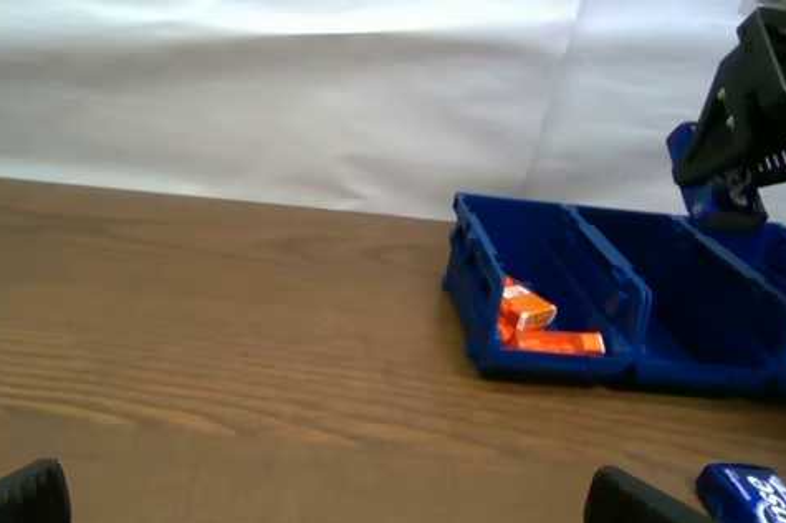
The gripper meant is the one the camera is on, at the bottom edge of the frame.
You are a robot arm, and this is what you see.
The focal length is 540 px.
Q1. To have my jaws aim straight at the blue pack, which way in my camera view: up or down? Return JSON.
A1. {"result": "down"}

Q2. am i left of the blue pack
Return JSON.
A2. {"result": true}

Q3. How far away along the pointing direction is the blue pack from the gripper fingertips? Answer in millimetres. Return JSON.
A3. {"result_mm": 147}

